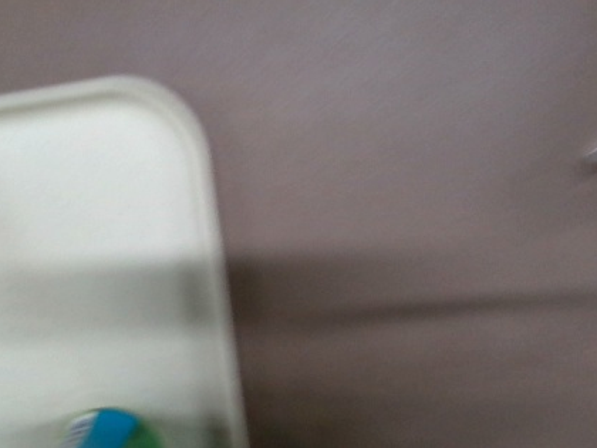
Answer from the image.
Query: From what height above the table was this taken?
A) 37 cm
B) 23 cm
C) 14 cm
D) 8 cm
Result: B
